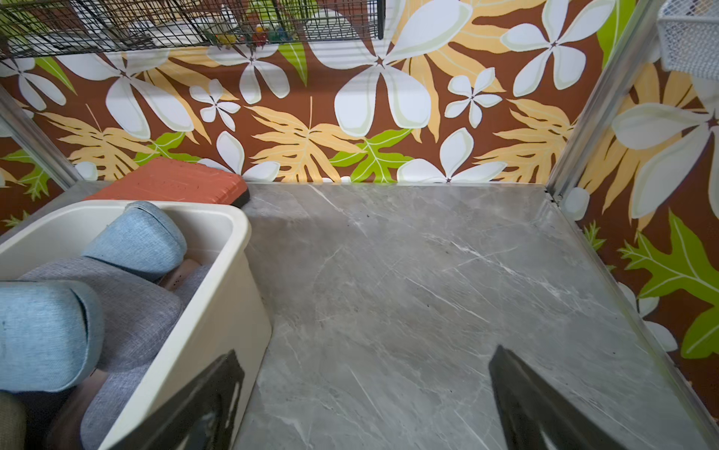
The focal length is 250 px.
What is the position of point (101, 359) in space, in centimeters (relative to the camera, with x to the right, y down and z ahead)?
(-17.0, 8.3, 16.6)

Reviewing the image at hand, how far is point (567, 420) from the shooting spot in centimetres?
6.4

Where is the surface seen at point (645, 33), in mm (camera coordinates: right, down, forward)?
(411, -253, 359)

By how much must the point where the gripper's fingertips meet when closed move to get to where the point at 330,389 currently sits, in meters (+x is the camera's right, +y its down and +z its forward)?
(-0.032, 0.127, 0.197)

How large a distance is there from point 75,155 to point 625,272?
1.20 metres

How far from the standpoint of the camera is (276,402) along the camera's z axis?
285 mm

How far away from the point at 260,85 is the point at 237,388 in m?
0.52

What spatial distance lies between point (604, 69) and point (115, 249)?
27.41 inches

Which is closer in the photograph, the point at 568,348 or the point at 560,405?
the point at 560,405

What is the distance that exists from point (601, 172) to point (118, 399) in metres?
0.70

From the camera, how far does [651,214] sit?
0.36m

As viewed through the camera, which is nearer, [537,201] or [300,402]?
[300,402]

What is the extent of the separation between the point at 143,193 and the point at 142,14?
0.28 metres

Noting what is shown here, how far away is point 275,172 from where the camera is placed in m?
0.61

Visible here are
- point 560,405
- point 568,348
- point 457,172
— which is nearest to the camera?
point 560,405

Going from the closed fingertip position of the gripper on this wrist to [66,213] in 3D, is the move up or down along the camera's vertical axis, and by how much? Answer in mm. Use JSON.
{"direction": "up", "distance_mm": 62}

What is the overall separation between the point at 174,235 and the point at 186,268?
0.199 ft

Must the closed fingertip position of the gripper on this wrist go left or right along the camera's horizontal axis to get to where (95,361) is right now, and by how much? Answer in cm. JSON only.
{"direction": "left", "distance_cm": 15.7}

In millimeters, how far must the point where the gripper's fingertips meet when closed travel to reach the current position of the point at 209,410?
50

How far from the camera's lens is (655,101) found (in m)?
0.36

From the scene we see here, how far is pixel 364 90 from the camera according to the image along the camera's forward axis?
47.2 cm

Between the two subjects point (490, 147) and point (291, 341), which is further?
point (490, 147)

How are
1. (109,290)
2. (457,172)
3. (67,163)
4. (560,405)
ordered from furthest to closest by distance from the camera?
(67,163) → (457,172) → (109,290) → (560,405)

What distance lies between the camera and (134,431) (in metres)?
0.06

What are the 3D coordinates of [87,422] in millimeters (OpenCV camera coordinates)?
(-180, 123, 168)

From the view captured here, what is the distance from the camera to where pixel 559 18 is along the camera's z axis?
1.238ft

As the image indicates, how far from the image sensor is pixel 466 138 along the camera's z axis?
510 millimetres
